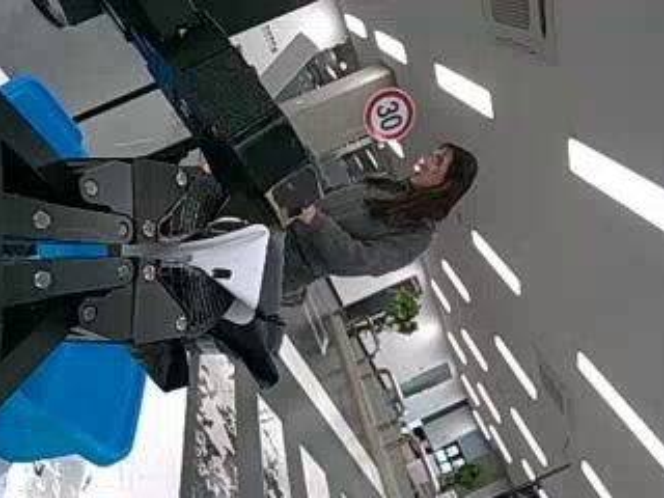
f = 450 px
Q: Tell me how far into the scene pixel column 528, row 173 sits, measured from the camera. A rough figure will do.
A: The distance between the lens and pixel column 528, row 173 is 3.6 meters.
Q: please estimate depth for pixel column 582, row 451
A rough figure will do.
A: The depth of pixel column 582, row 451 is 4.8 meters.
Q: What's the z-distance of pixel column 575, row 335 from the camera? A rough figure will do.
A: In camera coordinates, pixel column 575, row 335 has a depth of 3.9 meters.
